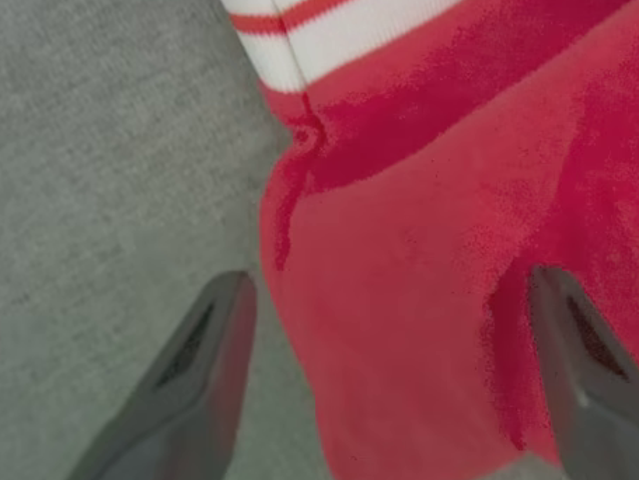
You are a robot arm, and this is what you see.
| less depth (point (x=189, y=86) vs point (x=599, y=73)) | point (x=599, y=73) |
| point (x=20, y=341) z-depth (cm) | 15 |
| 3D dist point (x=20, y=341) to point (x=185, y=292) (cm) | 4 |
| sensor-to-point (x=241, y=103) distance (cm) | 15 |
| point (x=3, y=329) observed depth (cm) | 15 |
| distance point (x=3, y=329) to point (x=189, y=86) (cm) | 6 |
